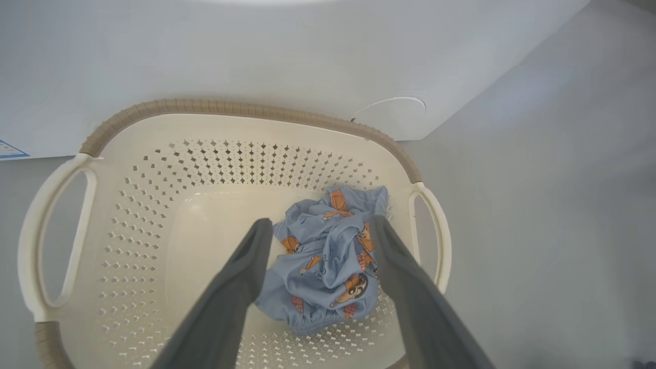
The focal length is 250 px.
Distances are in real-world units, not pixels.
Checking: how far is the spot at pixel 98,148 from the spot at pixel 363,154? 23.5 centimetres.
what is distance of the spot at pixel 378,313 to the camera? 25.4 centimetres.
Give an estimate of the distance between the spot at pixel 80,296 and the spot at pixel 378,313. 25.8 centimetres.
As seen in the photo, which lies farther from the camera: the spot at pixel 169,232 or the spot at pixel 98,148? The spot at pixel 169,232.
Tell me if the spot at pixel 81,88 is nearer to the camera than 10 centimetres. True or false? False.
